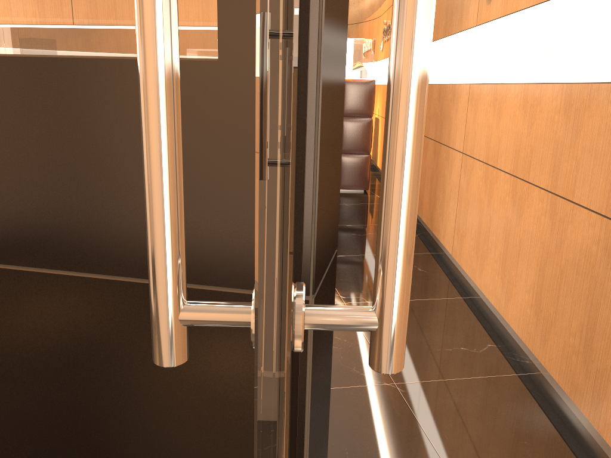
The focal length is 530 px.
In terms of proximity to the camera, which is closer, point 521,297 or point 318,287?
point 318,287

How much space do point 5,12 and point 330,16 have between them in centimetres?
73

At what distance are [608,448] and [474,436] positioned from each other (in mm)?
518

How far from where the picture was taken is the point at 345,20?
1.38 m

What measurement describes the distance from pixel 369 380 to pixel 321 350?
51.1 inches

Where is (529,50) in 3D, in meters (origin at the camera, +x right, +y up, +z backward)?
(1.23, 0.97, -2.89)

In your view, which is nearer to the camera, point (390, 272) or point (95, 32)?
point (390, 272)

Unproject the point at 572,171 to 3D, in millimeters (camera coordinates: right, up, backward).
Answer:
(1198, 258, -2374)

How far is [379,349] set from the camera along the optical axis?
0.36 metres

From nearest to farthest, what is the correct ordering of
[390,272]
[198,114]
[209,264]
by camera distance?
[390,272], [198,114], [209,264]

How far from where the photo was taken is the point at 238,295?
4.09ft

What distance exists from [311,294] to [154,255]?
0.89 metres

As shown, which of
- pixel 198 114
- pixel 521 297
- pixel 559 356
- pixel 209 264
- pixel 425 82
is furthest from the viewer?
pixel 521 297

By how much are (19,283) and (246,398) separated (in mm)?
654

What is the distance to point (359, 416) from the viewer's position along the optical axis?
2.33m

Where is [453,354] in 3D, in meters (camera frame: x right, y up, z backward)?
(0.81, -0.69, -2.91)

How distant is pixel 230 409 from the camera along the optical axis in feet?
4.37

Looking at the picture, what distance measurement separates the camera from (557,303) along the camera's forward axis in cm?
248

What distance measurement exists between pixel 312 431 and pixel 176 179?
118 cm

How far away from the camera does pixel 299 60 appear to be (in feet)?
0.98

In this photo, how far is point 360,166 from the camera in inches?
282

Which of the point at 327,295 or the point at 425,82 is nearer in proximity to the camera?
the point at 425,82

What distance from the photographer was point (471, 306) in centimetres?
355
